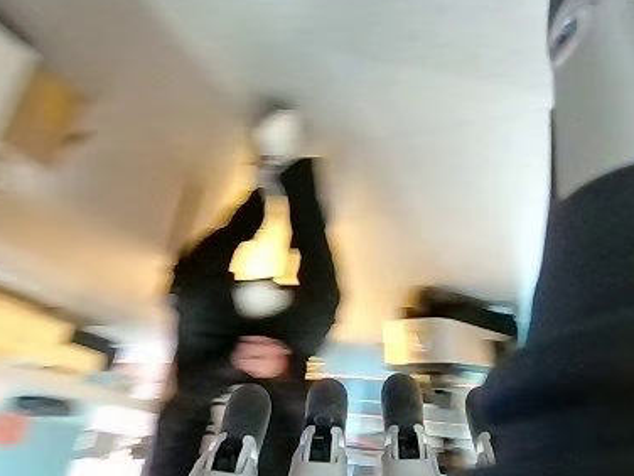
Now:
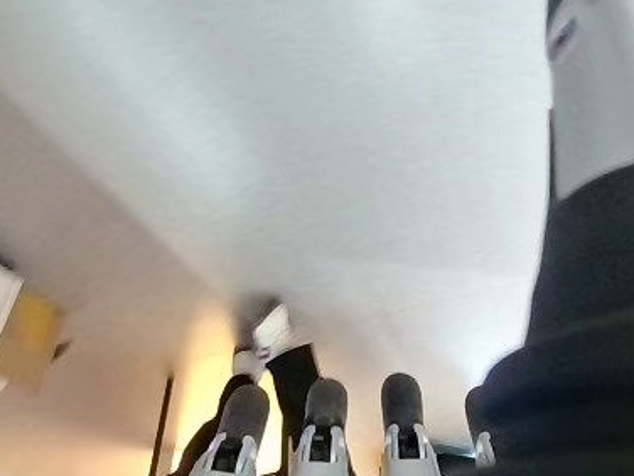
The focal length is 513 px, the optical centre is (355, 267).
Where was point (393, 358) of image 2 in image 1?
[411, 191]
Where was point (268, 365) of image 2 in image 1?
[281, 177]
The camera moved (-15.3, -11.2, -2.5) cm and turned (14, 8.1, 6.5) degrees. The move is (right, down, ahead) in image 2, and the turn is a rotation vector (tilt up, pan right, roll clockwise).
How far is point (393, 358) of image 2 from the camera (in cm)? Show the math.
Same point in image 1: (411, 191)
Lens distortion: small
Without the rotation = (411, 191) rotated by (-14, -8.1, -6.5) degrees = (336, 315)
Parallax in x = 336 - 393 = -57 px
Pixels from centre = 336 - 355 = -19 px
Depth = (focal length × move right - pixels from centre × move ahead) / parallax = (513 × (-15.3) - (-19) × (-2.5)) / (-57) = (-7848.9 - 47.5) / (-57) = -7896.4 / (-57) = 138.5 cm
